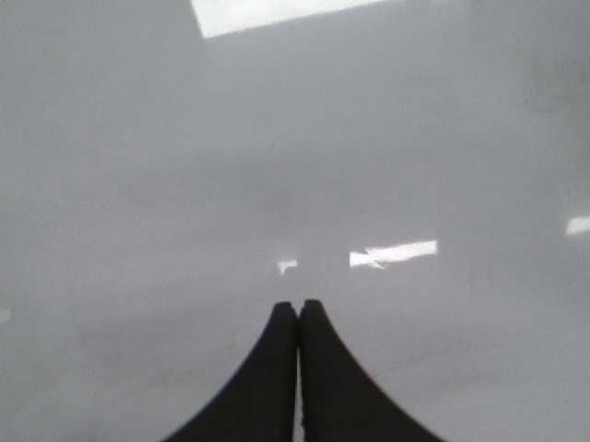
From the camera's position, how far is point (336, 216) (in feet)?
0.641

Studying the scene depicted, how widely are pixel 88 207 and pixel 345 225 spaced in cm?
11.4

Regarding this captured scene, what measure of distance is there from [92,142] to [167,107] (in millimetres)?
37

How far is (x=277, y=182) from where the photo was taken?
19.7cm

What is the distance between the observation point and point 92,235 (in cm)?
20.2

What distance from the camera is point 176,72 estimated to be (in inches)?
7.90

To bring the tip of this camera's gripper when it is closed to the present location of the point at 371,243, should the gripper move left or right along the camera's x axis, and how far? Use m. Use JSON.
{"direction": "right", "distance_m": 0.031}

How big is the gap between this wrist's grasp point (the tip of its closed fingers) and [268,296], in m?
0.081

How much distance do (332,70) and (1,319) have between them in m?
0.184

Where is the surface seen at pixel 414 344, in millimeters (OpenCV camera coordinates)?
(49, 56, 192)

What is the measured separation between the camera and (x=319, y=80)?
0.646 ft

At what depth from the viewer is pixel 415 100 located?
19.4 centimetres

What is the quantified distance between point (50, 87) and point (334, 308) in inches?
6.31

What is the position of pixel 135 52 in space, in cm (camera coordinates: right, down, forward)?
(-7.2, -7.0, 20.2)

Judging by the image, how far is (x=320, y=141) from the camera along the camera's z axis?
19.7cm

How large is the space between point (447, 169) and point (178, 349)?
0.140 metres

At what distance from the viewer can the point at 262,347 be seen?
0.089m

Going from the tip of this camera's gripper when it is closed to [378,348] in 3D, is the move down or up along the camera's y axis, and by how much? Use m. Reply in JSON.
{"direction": "down", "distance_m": 0.027}

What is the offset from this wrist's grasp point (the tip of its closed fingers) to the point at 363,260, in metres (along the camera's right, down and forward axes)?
(0.027, -0.011, 0.077)

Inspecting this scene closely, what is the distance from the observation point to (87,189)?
202 mm

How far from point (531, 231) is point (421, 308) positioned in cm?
5.6

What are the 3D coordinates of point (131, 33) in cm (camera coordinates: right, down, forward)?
(-7.4, -7.9, 20.2)
